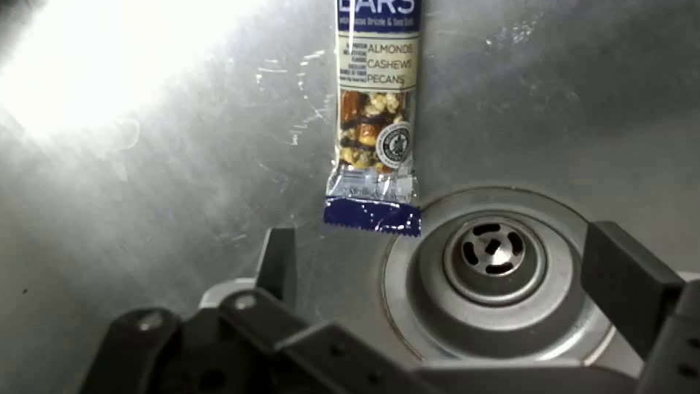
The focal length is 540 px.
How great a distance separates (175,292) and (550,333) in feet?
0.659

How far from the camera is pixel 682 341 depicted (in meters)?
0.091

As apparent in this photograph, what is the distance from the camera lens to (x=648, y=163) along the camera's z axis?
0.230m

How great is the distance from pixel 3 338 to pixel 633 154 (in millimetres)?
291

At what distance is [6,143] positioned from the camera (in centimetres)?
27.3

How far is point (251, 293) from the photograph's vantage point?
0.114 meters

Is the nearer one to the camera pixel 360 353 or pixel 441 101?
pixel 360 353

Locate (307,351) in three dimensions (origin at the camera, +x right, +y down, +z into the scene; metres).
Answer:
(-0.007, 0.026, 0.090)

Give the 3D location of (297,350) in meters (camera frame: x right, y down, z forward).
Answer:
(-0.009, 0.026, 0.091)

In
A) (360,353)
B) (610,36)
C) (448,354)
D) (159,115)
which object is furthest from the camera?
(448,354)

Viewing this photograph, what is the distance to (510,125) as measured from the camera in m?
0.236

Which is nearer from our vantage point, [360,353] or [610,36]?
[360,353]

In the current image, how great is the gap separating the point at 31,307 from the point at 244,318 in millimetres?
207

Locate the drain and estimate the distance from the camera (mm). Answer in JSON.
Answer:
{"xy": [492, 249], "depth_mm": 272}

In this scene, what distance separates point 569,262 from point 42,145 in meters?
0.273

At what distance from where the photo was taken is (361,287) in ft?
0.922

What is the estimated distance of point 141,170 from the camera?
27.5 centimetres

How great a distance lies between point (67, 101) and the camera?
0.879 ft
